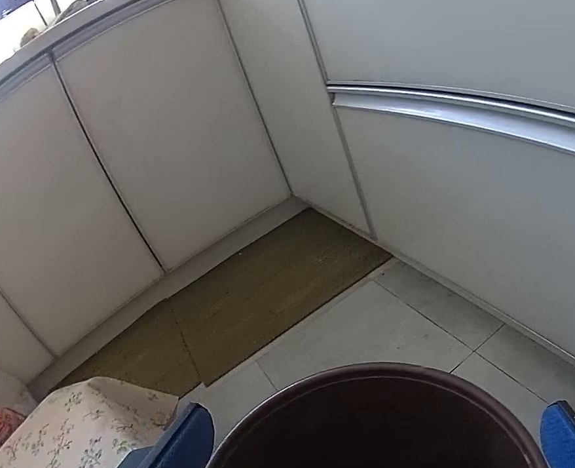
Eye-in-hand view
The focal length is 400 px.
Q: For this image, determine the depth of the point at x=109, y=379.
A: 586 millimeters
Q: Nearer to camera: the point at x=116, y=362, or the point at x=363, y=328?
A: The point at x=363, y=328
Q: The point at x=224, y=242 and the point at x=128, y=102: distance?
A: 463 millimeters
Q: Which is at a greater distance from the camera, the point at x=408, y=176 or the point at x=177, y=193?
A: The point at x=177, y=193
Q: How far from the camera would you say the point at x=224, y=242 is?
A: 1107 millimeters
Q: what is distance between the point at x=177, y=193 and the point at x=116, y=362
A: 460 millimeters
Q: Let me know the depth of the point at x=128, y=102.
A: 862 millimeters
